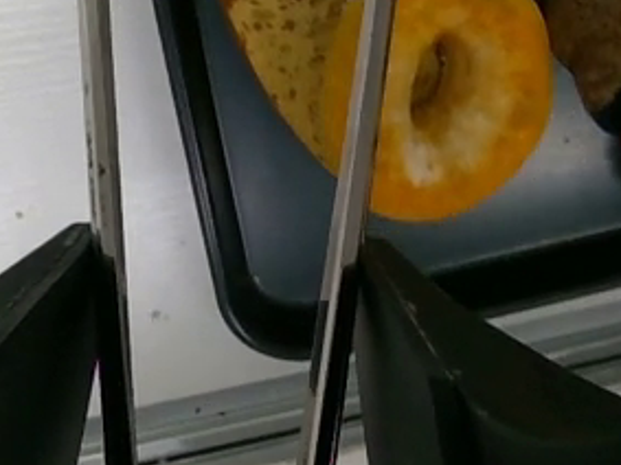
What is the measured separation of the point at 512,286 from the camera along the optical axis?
392 mm

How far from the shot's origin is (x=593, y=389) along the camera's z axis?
8.3 centimetres

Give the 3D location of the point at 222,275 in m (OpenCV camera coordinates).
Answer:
(-0.037, 0.017, 0.358)

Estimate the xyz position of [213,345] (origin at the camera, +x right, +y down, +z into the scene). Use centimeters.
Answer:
(-4.4, 5.0, 39.0)

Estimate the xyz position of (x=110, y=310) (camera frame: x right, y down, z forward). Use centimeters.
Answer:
(-3.3, 1.3, 14.4)

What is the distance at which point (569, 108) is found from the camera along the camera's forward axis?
0.38 m

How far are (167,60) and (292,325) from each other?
132 millimetres

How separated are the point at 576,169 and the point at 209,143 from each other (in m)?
0.17

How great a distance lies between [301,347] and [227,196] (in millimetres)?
73

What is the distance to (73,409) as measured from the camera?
128 mm

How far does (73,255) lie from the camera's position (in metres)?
0.13

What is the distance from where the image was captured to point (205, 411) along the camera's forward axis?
15.88 inches

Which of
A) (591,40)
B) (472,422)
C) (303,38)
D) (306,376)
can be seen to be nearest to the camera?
(472,422)

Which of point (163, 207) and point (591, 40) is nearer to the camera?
point (591, 40)

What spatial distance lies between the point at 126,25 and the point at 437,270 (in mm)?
175

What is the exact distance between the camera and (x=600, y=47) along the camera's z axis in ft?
0.97

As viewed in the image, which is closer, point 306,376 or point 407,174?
point 407,174

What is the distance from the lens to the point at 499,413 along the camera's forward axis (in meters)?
0.07

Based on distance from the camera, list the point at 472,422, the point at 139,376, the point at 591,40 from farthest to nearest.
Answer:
1. the point at 139,376
2. the point at 591,40
3. the point at 472,422

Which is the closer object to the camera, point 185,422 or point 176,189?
point 176,189

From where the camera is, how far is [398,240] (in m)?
0.39

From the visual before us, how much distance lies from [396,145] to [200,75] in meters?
0.08

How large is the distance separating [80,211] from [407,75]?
147 mm
